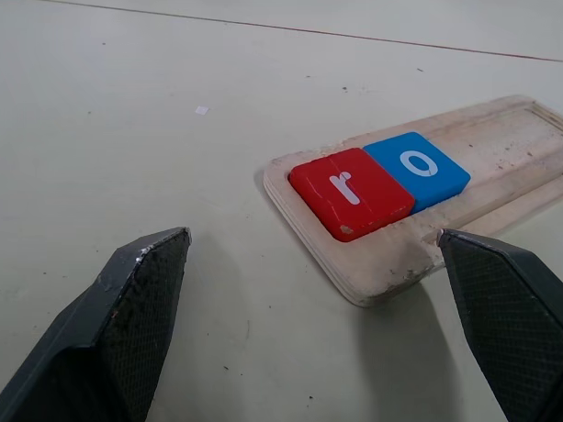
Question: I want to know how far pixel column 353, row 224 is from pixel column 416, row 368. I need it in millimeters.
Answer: Estimated: 43 mm.

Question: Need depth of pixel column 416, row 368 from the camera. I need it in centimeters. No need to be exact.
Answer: That's 9 cm.

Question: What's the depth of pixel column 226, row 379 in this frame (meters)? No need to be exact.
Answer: That's 0.08 m.

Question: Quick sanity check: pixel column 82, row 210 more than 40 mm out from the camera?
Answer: yes

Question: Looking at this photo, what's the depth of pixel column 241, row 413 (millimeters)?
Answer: It's 78 mm away.

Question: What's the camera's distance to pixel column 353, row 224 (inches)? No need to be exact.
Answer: Approximately 4 in.

